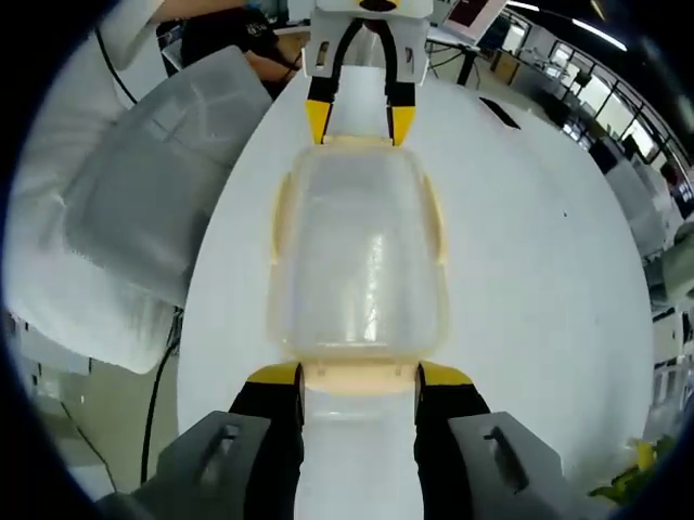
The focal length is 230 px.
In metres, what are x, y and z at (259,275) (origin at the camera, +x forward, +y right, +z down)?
(0.221, -0.098, 0.012)

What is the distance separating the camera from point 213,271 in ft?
0.72

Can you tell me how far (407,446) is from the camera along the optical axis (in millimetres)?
162

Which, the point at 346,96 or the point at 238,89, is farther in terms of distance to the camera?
the point at 346,96

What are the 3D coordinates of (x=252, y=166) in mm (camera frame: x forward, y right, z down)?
(284, -148, -140)

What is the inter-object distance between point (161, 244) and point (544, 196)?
0.60 meters

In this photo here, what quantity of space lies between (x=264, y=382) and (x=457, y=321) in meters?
0.20

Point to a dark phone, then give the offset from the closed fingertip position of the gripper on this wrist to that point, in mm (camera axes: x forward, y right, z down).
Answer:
(502,108), offset (328, 424, -513)

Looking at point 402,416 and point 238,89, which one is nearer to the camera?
point 402,416

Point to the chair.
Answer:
(141,184)

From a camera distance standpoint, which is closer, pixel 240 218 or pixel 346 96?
pixel 240 218

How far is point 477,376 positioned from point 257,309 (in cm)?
23.4

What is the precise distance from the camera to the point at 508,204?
288mm

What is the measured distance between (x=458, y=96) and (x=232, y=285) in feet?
2.15

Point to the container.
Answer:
(358,255)

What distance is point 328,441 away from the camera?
16.2 centimetres

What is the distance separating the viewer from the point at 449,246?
0.25m

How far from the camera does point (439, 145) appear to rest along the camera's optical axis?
32.7 cm

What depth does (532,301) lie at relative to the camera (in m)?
0.23

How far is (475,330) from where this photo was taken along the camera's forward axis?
8.30 inches
